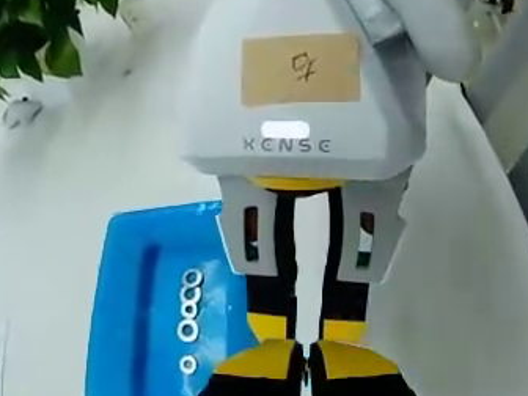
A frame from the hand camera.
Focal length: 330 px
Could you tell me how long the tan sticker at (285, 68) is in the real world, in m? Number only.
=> 0.025
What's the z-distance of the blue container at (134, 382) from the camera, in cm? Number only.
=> 21.5
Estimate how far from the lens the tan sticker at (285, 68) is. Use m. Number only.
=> 0.068
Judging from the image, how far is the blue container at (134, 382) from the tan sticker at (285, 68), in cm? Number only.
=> 27.1
